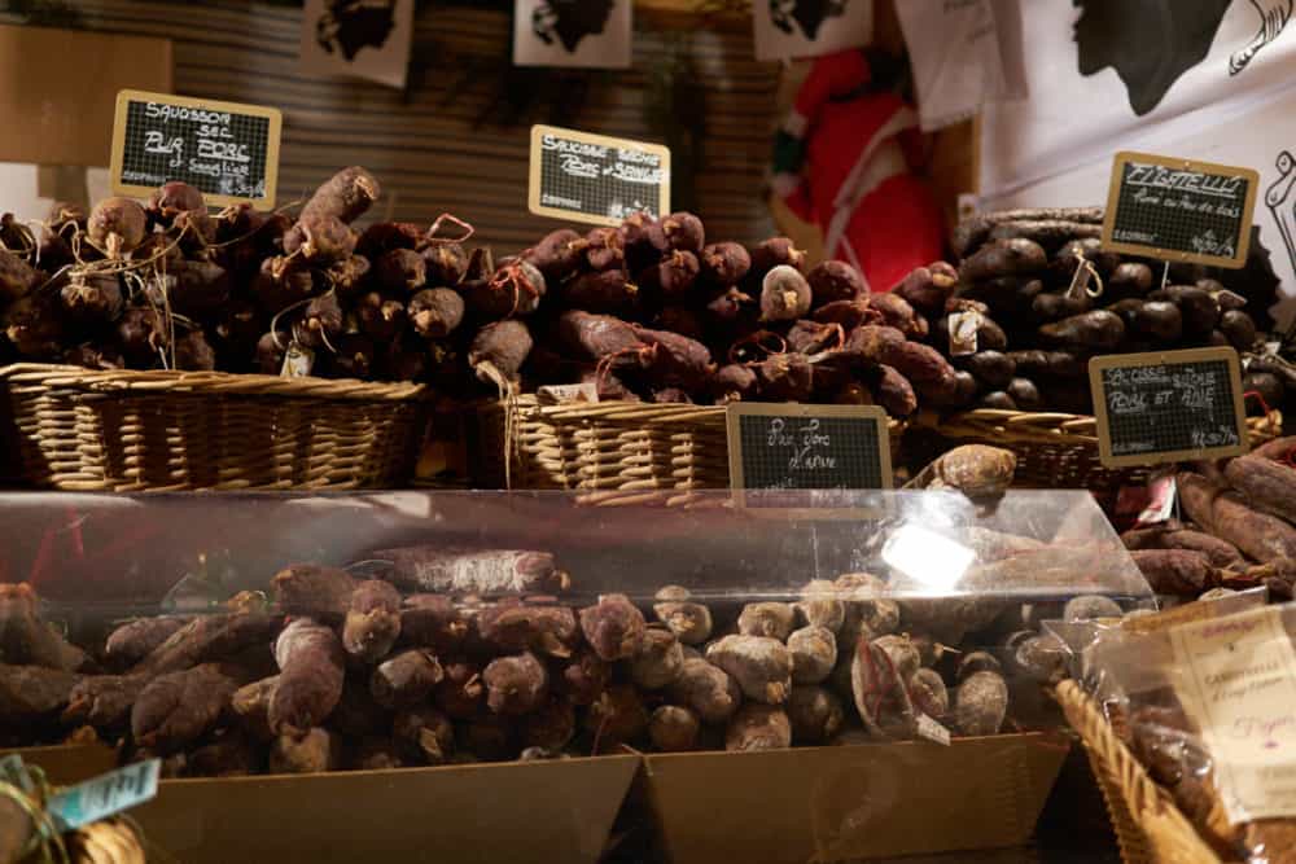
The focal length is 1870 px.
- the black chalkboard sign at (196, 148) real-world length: 0.15 meters
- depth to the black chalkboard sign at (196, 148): 1.70 meters
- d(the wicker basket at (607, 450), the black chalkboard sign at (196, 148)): 0.47 meters
